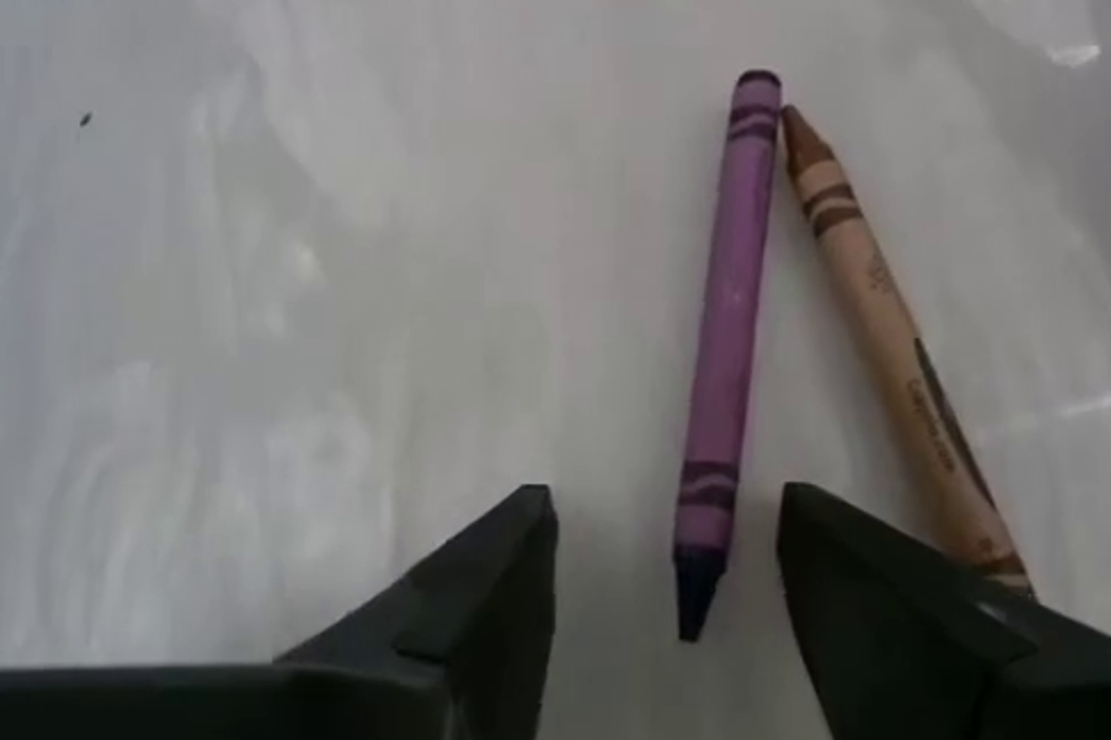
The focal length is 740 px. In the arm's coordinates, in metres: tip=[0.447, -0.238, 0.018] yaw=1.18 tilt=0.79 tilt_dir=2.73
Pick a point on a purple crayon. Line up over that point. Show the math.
Purple crayon: at (718, 339)
Where the gripper would land: (667, 519)
Gap right in the image ~ 0.008 m
Gap up in the image ~ 0.027 m
Image right, in the arm's axes = (cos(yaw), sin(yaw)) = (cos(1.18), sin(1.18)) = (0.381, 0.925)
Image up, in the arm's axes = (-sin(yaw), cos(yaw)) = (-0.925, 0.381)
Move = gap right * image right + gap up * image up = 0.008 * (0.381, 0.925) + 0.027 * (-0.925, 0.381) = (-0.022, 0.018) m
Goal = tip + move = (0.447, -0.238) + (-0.022, 0.018) = (0.425, -0.220) m
Distance to move = sqrt((-0.022)**2 + 0.018**2) = 0.028 m
Lined up before moving (within 0.02 m)? 0.028 >= 0.02, so no
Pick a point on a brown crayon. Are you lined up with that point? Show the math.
Brown crayon: at (901, 373)
Where the gripper would land: (667, 519)
Gap right in the image ~ 0.037 m
Gap up in the image ~ 0.022 m
Image right, in the arm's axes = (cos(yaw), sin(yaw)) = (cos(1.18), sin(1.18)) = (0.381, 0.925)
Image up, in the arm's axes = (-sin(yaw), cos(yaw)) = (-0.925, 0.381)
Move = gap right * image right + gap up * image up = 0.037 * (0.381, 0.925) + 0.022 * (-0.925, 0.381) = (-0.006, 0.043) m
Goal = tip + move = (0.447, -0.238) + (-0.006, 0.043) = (0.441, -0.195) m
Distance to move = sqrt((-0.006)**2 + 0.043**2) = 0.043 m
Lined up (within 0.02 m)? 0.043 >= 0.02, so no
